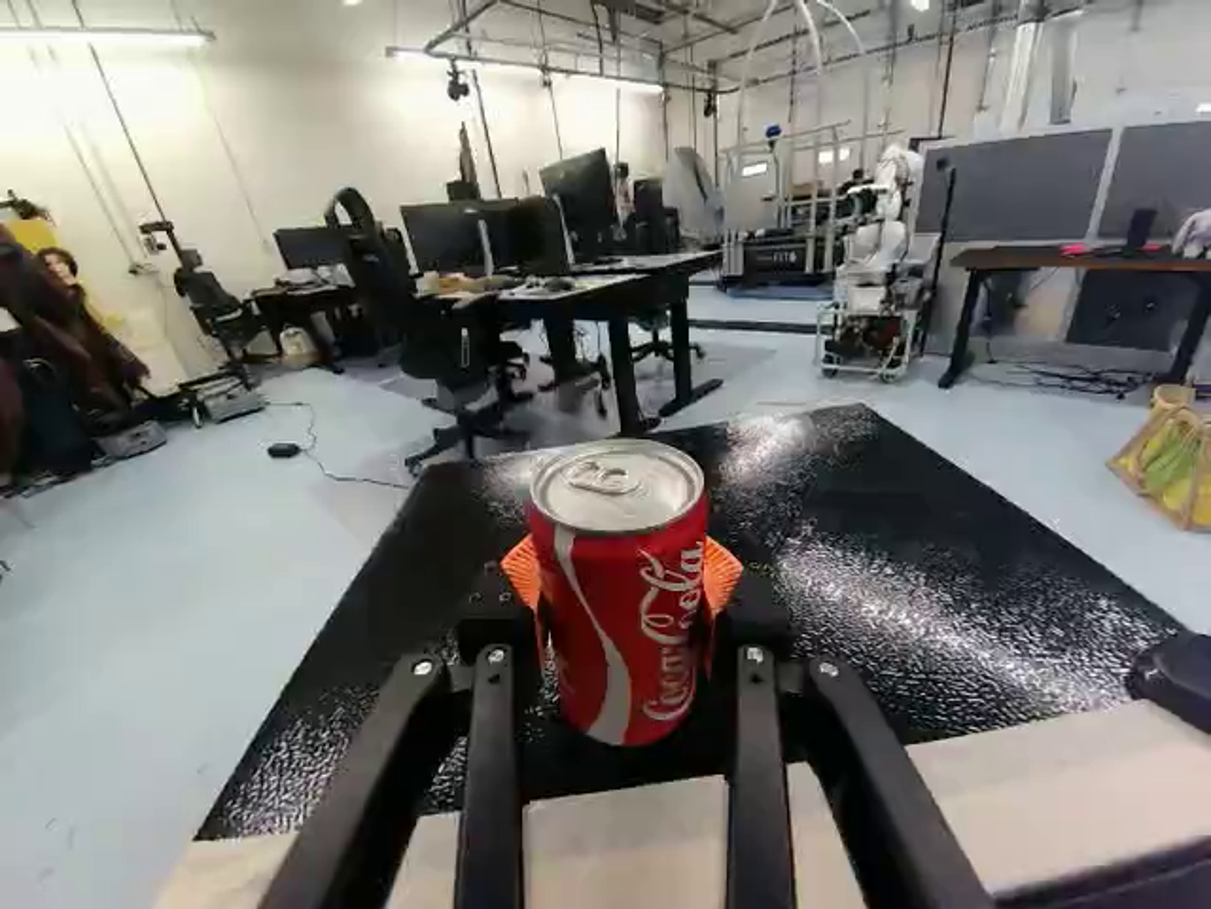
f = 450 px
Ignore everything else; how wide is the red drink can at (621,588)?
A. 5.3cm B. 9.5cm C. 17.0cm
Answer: A. 5.3cm
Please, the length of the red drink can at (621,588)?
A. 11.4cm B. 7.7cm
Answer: A. 11.4cm
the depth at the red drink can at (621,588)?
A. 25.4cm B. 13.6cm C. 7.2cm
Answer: B. 13.6cm
